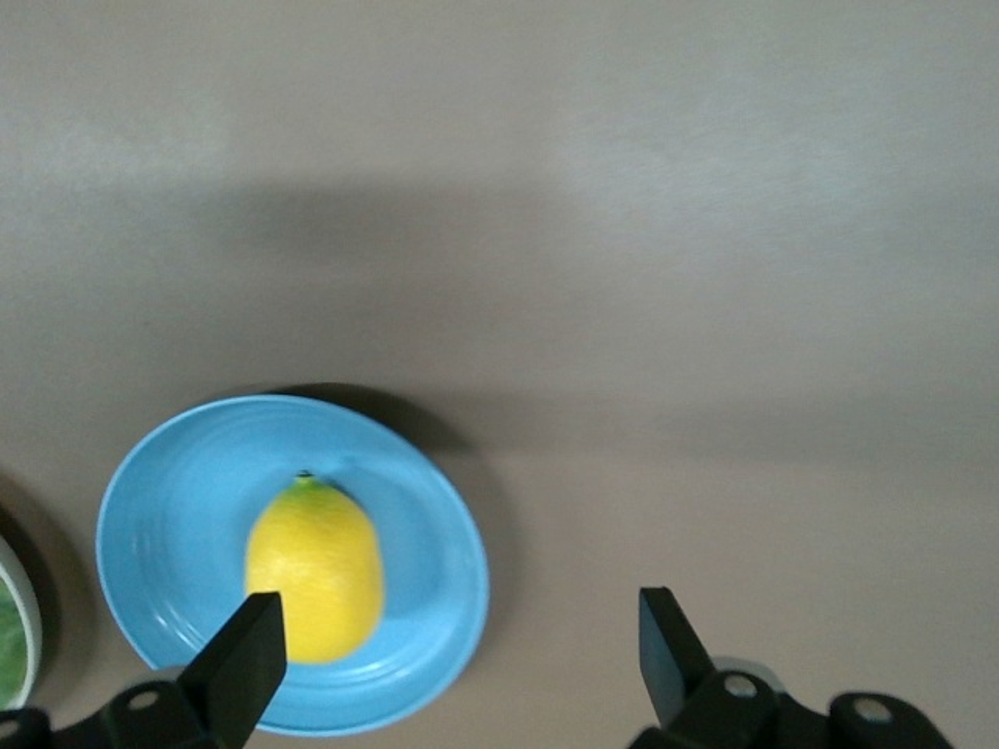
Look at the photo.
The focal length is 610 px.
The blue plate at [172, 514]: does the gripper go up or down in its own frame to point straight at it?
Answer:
down
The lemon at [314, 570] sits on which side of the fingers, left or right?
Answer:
left
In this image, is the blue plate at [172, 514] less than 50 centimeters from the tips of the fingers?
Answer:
Yes
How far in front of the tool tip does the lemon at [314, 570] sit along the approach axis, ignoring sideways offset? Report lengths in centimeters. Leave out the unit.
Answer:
9.7
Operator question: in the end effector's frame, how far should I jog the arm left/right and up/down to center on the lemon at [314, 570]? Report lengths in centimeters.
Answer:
7.1 left, then 3.6 down
